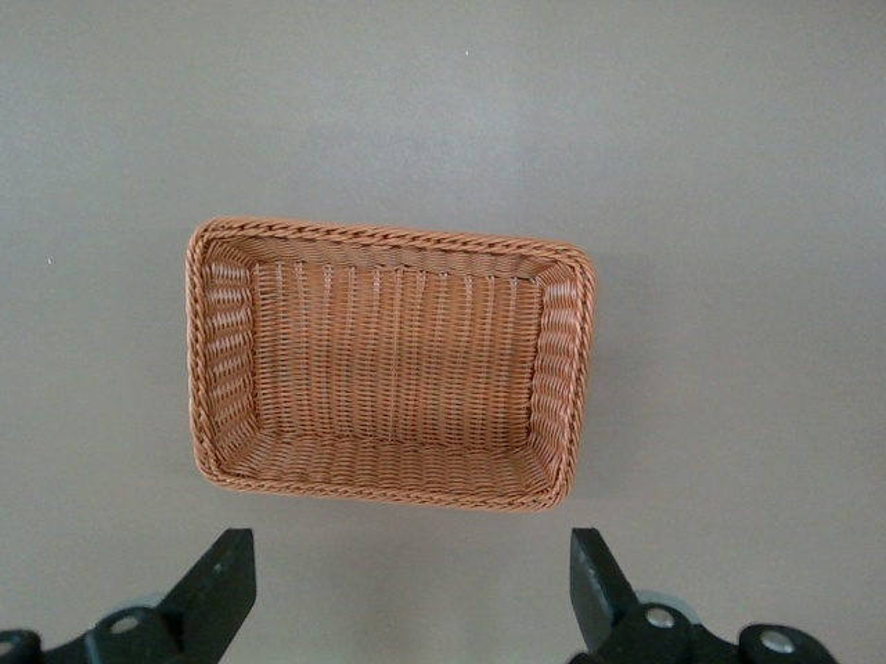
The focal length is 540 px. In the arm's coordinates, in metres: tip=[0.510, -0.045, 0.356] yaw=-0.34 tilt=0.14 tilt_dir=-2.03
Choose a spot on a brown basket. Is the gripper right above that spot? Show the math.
Brown basket: pixel (398, 365)
Where the gripper would land: (442, 320)
Gap right in the image ≈ -0.044 m
Gap up in the image ≈ -0.044 m
Image right, in the arm's axes = (cos(yaw), sin(yaw)) = (cos(-0.34), sin(-0.34)) = (0.943, -0.333)
Image up, in the arm's axes = (-sin(yaw), cos(yaw)) = (0.333, 0.943)
Move = gap right × image right + gap up × image up = -0.044 × (0.943, -0.333) + (-0.044) × (0.333, 0.943) = (-0.056, -0.027) m
Target = tip + move = (0.510, -0.045) + (-0.056, -0.027) = (0.454, -0.072) m
Length of the move = √((-0.056)² + (-0.027)²) = 0.062 m
Lined up (within 0.02 m)? 0.062 ≥ 0.02, so no
